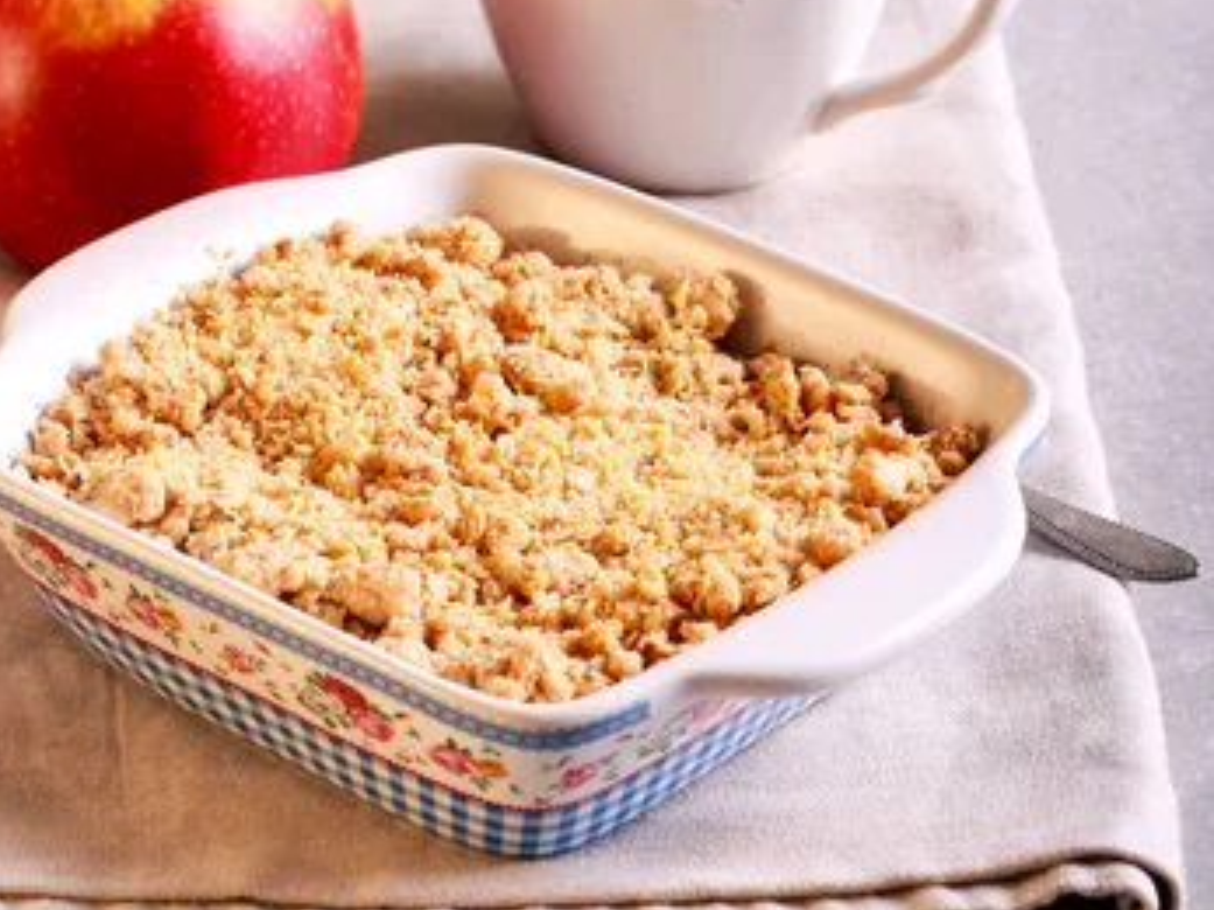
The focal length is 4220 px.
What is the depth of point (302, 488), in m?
0.740
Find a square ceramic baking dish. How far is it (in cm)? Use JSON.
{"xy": [435, 715], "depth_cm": 67.3}
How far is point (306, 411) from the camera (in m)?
0.760
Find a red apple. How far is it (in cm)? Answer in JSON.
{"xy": [134, 57], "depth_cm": 83.3}
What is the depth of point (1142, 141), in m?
0.944
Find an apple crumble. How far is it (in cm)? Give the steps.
Location: (484, 449)
Endpoints: (50, 407), (960, 470)
Size in pixels = sqrt((960 - 50)**2 + (470 - 407)**2) = 912 px
Physical size ~ 16.2 cm
Distance = focal length * physical size / size in pixels = 4220 * 16.2 / 912 = 75.0 cm
